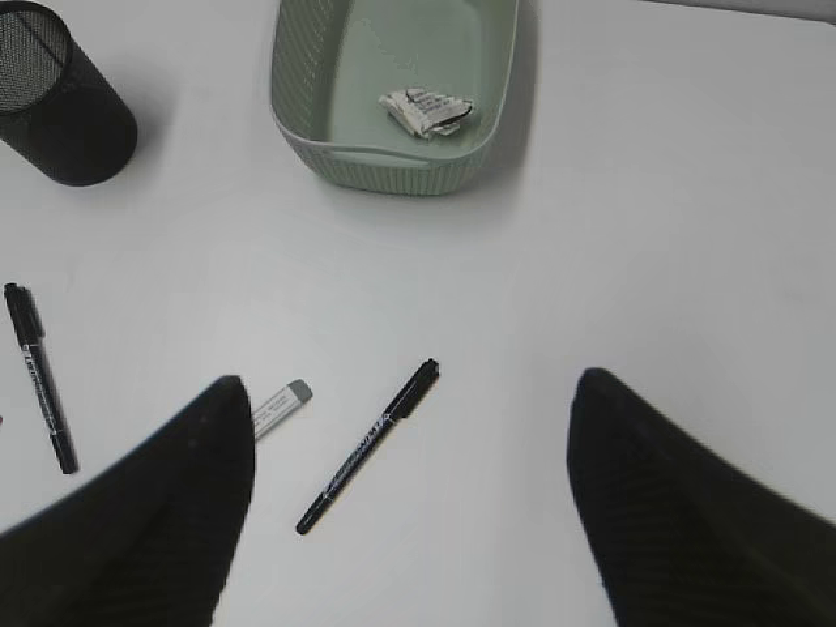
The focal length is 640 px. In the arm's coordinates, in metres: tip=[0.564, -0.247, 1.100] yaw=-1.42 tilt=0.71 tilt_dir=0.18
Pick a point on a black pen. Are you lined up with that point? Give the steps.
Black pen: pixel (399, 410)
Going straight down, the gripper lands at: (420, 459)
Gap right in the picture: about -0.014 m
Gap up in the picture: about 0.030 m
Picture right, in the arm's axes = (cos(yaw), sin(yaw)) = (cos(-1.42), sin(-1.42)) = (0.150, -0.989)
Picture up, in the arm's axes = (-sin(yaw), cos(yaw)) = (0.989, 0.150)
Move = gap right * picture right + gap up * picture up = -0.014 * (0.150, -0.989) + 0.030 * (0.989, 0.150) = (0.028, 0.018) m
Goal = tip + move = (0.564, -0.247) + (0.028, 0.018) = (0.592, -0.229) m
Distance to move = sqrt(0.028^2 + 0.018^2) = 0.033 m
Lined up (within 0.02 m)? 0.033 >= 0.02, so no
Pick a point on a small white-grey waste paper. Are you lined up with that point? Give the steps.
Small white-grey waste paper: pixel (427, 114)
Going straight down, the gripper lands at: (420, 459)
Gap right in the picture: about 0.009 m
Gap up in the picture: about 0.240 m
Picture right, in the arm's axes = (cos(yaw), sin(yaw)) = (cos(-1.42), sin(-1.42)) = (0.150, -0.989)
Picture up, in the arm's axes = (-sin(yaw), cos(yaw)) = (0.989, 0.150)
Move = gap right * picture right + gap up * picture up = 0.009 * (0.150, -0.989) + 0.240 * (0.989, 0.150) = (0.239, 0.027) m
Goal = tip + move = (0.564, -0.247) + (0.239, 0.027) = (0.803, -0.220) m
Distance to move = sqrt(0.239^2 + 0.027^2) = 0.241 m
Lined up (within 0.02 m)? 0.241 >= 0.02, so no
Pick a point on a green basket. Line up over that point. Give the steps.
Green basket: pixel (344, 52)
Going straight down, the gripper lands at: (420, 459)
Gap right in the picture: about -0.054 m
Gap up in the picture: about 0.305 m
Picture right, in the arm's axes = (cos(yaw), sin(yaw)) = (cos(-1.42), sin(-1.42)) = (0.150, -0.989)
Picture up, in the arm's axes = (-sin(yaw), cos(yaw)) = (0.989, 0.150)
Move = gap right * picture right + gap up * picture up = -0.054 * (0.150, -0.989) + 0.305 * (0.989, 0.150) = (0.294, 0.099) m
Goal = tip + move = (0.564, -0.247) + (0.294, 0.099) = (0.858, -0.148) m
Distance to move = sqrt(0.294^2 + 0.099^2) = 0.310 m
Lined up already (within 0.02 m)? 0.310 >= 0.02, so no
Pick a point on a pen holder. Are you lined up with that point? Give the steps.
Pen holder: pixel (65, 118)
Going straight down, the gripper lands at: (420, 459)
Gap right in the picture: about -0.217 m
Gap up in the picture: about 0.208 m
Picture right, in the arm's axes = (cos(yaw), sin(yaw)) = (cos(-1.42), sin(-1.42)) = (0.150, -0.989)
Picture up, in the arm's axes = (-sin(yaw), cos(yaw)) = (0.989, 0.150)
Move = gap right * picture right + gap up * picture up = -0.217 * (0.150, -0.989) + 0.208 * (0.989, 0.150) = (0.173, 0.246) m
Goal = tip + move = (0.564, -0.247) + (0.173, 0.246) = (0.737, -0.001) m
Distance to move = sqrt(0.173^2 + 0.246^2) = 0.301 m
Lined up (within 0.02 m)? 0.301 >= 0.02, so no
